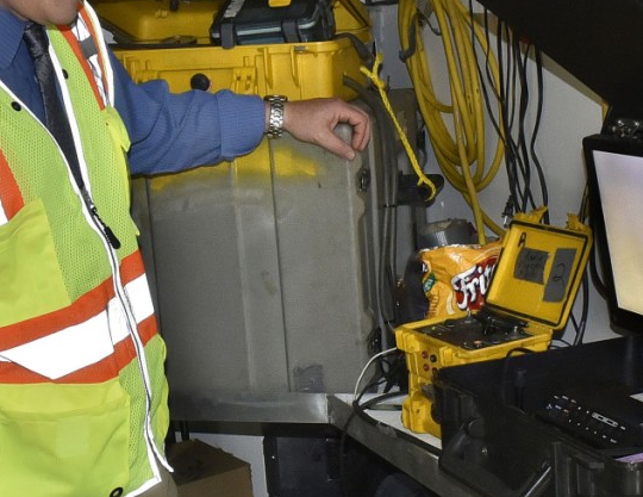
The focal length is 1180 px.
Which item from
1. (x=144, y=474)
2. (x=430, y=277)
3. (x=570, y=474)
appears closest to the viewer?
(x=570, y=474)

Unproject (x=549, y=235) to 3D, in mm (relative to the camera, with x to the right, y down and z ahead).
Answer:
(435, -25, 2251)

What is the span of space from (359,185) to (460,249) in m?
0.27

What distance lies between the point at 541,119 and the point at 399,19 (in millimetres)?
489

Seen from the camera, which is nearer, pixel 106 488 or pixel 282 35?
pixel 106 488

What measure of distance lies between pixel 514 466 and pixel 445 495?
27cm

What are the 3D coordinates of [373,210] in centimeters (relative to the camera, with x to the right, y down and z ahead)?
(11, -8, 254)

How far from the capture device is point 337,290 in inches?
99.7

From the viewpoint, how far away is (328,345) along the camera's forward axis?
2.56 meters

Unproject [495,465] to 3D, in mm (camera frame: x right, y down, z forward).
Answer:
(279, 347, 1894)

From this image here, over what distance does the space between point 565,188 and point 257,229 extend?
70 cm

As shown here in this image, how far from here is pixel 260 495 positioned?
3.56 meters

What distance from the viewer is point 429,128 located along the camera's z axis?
291cm

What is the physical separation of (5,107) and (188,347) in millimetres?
984

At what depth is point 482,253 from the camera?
2347mm

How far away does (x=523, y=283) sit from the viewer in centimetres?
226

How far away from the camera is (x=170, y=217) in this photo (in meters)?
2.63

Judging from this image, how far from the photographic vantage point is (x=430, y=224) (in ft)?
8.73

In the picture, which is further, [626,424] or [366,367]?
[366,367]

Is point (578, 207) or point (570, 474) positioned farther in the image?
point (578, 207)

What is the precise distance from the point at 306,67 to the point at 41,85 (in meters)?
0.69

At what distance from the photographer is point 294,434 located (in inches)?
129

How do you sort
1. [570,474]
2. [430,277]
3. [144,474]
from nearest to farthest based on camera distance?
1. [570,474]
2. [144,474]
3. [430,277]
